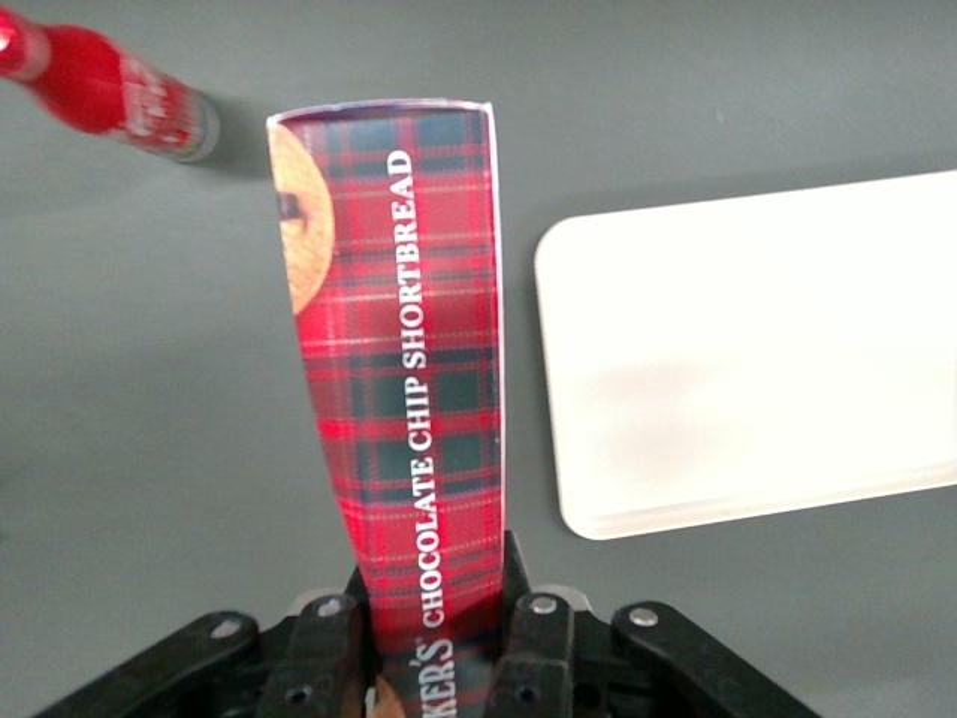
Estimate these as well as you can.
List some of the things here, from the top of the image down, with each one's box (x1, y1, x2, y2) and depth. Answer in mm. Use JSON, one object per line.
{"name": "red bottle", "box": [0, 6, 218, 162], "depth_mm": 270}
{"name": "white rectangular tray", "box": [535, 172, 957, 538], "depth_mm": 468}

